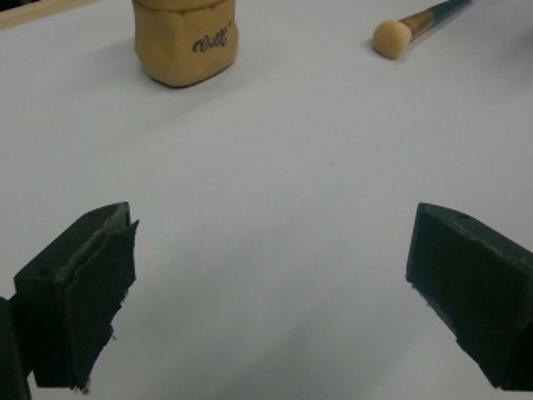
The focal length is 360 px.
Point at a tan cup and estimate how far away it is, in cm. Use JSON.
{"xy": [184, 29], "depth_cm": 25.4}
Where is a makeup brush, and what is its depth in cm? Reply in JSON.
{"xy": [395, 32], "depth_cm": 30.9}
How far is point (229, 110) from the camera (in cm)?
27.4
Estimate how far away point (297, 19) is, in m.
0.364
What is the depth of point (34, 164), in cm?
23.8
